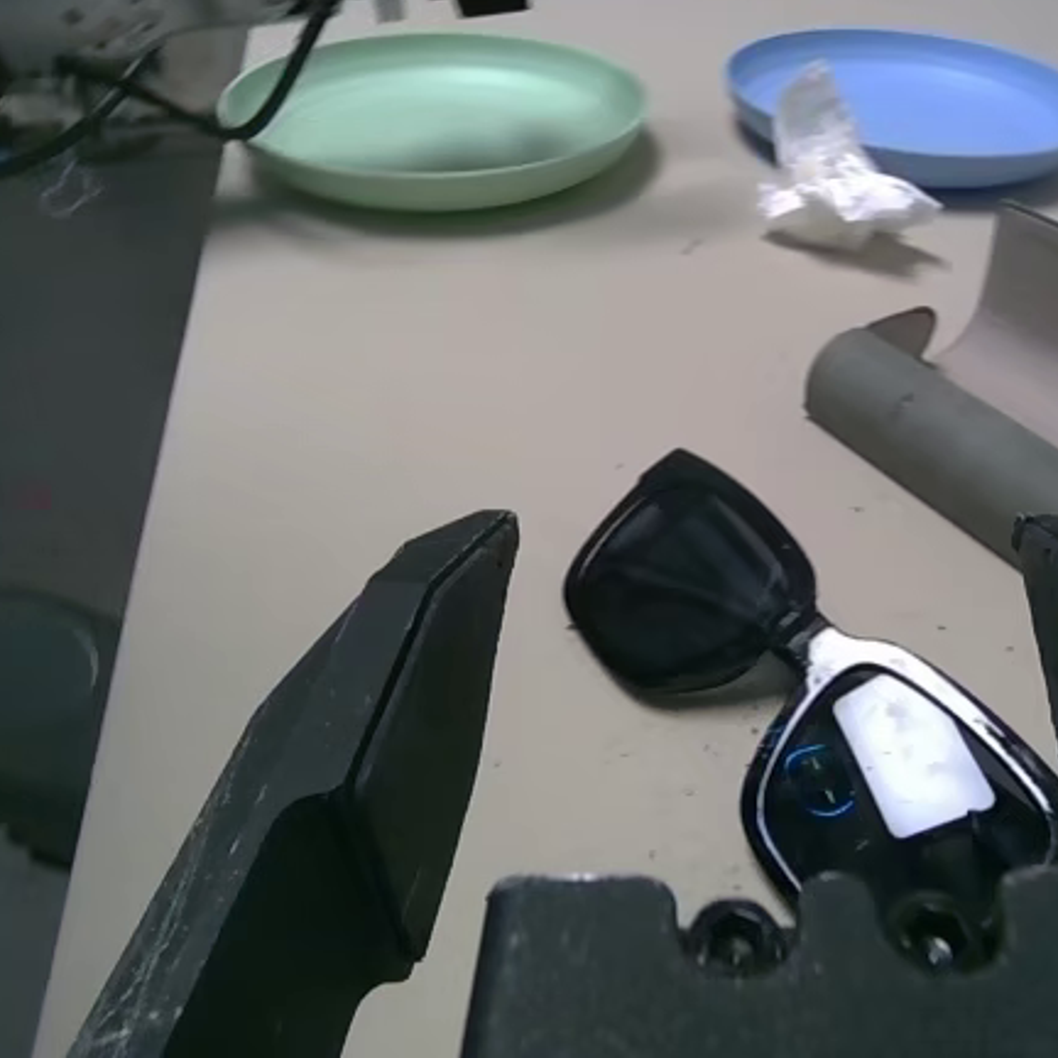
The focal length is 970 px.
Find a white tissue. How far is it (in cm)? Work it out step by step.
Location: (833, 199)
Endpoints: (769, 224), (860, 149)
Size in pixels = √((860 − 769)² + (224 − 149)²) = 118 px
True size ≈ 5.0 cm
Depth = focal length × true size ÷ size in pixels = 970 × 5.0 ÷ 118 = 41.1 cm
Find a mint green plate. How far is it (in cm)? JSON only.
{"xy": [410, 121], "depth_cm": 46.2}
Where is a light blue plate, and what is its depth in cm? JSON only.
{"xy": [953, 113], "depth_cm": 50.1}
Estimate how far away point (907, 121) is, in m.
0.489
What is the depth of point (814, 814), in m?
0.179
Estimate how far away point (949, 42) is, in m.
0.543
